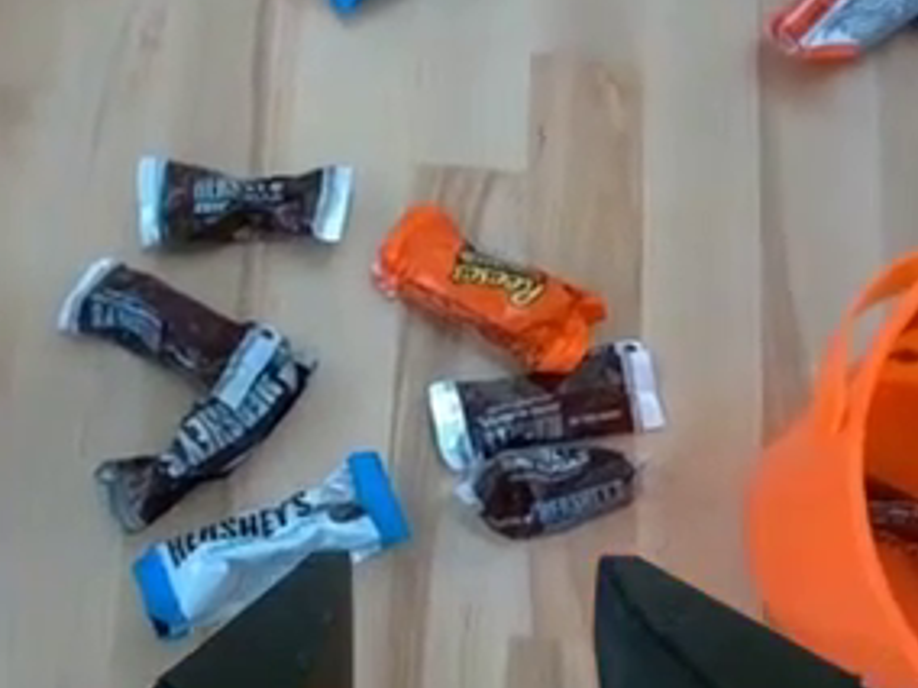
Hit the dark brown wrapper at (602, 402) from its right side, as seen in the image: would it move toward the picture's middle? Yes
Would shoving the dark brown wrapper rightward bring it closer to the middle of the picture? No
